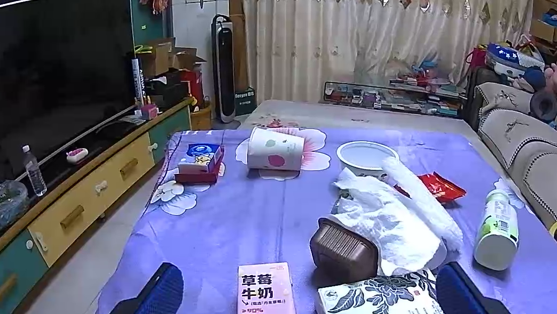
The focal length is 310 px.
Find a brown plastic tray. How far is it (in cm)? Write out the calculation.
Position in the image: (343, 250)
Edges: (310, 240), (375, 276)
Span in pixels = sqrt((375 - 310)**2 + (276 - 240)**2) = 74 px
Actual span ~ 7.7 cm
Distance from the camera = focal length * actual span / span in pixels = 310 * 7.7 / 74 = 32.3 cm
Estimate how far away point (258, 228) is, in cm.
40.6
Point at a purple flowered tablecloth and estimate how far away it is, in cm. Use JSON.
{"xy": [217, 233], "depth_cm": 39.6}
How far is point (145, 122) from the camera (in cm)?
173.7
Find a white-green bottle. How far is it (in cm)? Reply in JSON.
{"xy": [497, 222], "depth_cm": 32.4}
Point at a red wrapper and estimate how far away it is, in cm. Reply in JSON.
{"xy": [441, 186], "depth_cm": 47.5}
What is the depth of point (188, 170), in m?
0.490
